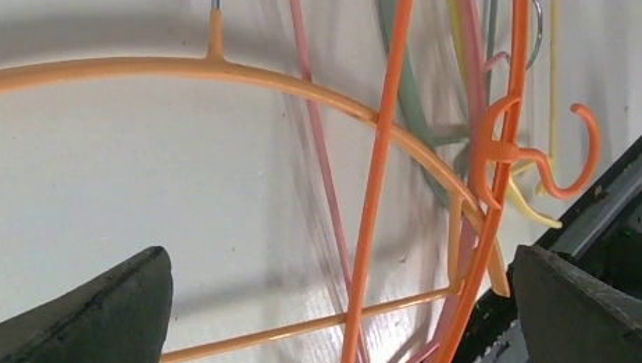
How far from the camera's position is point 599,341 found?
0.096 m

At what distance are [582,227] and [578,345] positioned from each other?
1.488 feet

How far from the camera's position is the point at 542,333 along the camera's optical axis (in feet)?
0.408

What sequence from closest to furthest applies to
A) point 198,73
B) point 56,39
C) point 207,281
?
point 56,39 < point 198,73 < point 207,281

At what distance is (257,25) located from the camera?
0.258m

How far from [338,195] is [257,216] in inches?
1.97

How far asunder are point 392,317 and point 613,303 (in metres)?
0.255

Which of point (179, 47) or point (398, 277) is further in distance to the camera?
point (398, 277)

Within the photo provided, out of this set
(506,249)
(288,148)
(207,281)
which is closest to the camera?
(207,281)

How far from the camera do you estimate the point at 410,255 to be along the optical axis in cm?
34.9

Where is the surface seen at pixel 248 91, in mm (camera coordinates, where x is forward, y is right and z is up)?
(259, -31, 39)

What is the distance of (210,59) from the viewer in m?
0.234

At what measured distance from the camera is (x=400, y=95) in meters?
0.321

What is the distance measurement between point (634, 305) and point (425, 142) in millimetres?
246

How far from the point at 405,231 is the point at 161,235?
152 mm

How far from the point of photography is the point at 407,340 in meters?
0.359

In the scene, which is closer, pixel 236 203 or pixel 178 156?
pixel 178 156

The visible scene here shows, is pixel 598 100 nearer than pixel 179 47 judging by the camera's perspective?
No

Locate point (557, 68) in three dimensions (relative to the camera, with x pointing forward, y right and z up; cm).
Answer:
(43.8, 17.7, 8.4)

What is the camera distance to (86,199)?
0.720ft

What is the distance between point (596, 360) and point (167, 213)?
0.180 metres

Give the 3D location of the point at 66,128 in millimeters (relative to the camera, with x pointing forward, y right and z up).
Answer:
(211, -88, 18)

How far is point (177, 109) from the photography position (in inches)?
9.40
